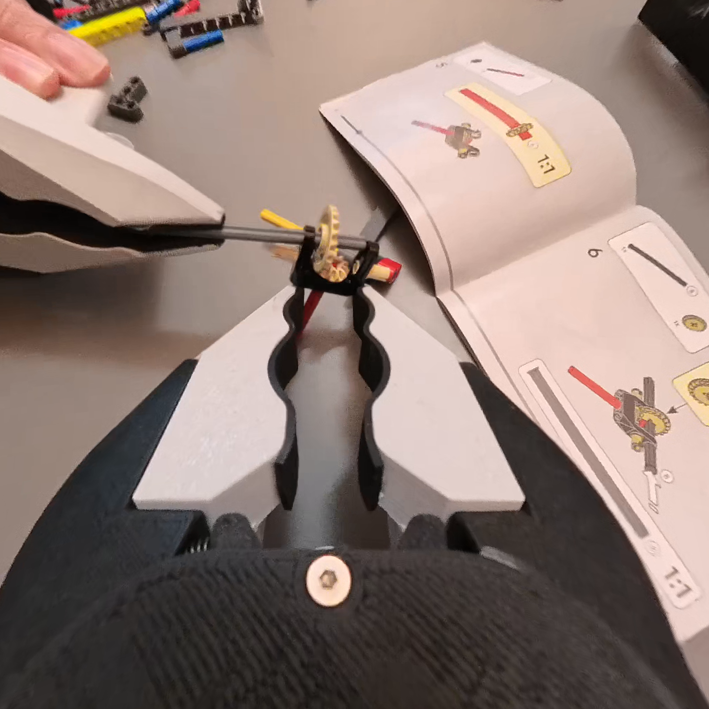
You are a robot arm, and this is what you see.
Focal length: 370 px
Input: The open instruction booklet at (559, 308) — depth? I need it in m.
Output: 0.164 meters
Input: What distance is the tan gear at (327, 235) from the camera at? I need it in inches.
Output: 4.3 inches
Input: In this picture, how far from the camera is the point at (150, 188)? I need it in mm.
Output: 91 millimeters
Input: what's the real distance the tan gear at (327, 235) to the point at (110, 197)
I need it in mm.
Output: 58 millimeters
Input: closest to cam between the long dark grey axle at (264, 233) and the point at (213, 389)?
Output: The point at (213, 389)
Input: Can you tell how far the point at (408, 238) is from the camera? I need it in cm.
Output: 17.4 centimeters
